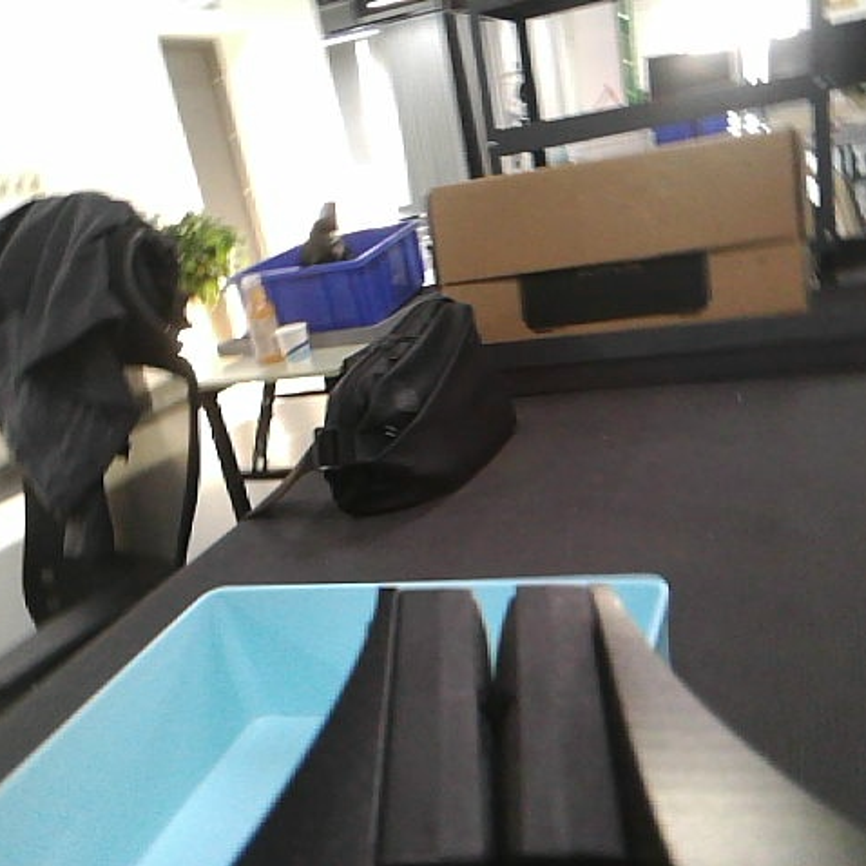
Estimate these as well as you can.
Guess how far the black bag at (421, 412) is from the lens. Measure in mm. 918
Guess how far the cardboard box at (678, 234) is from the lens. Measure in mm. 1113
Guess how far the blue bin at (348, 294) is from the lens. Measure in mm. 1907
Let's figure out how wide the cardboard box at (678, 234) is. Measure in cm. 21.2
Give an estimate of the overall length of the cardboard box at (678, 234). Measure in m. 0.465
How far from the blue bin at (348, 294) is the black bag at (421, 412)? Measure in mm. 1043
